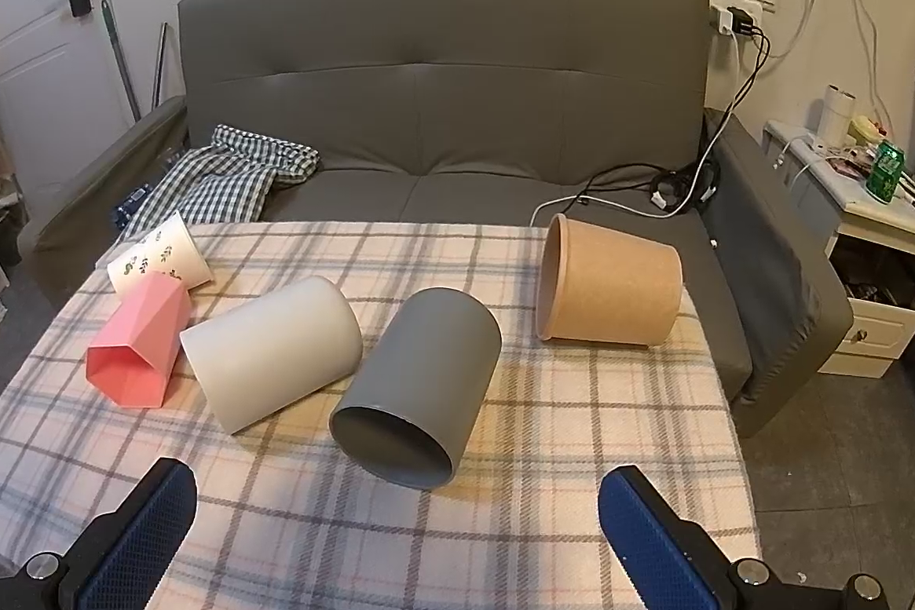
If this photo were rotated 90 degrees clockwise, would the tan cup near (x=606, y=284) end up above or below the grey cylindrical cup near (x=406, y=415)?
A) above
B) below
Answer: B)
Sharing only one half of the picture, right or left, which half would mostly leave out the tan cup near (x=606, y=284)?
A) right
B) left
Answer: B)
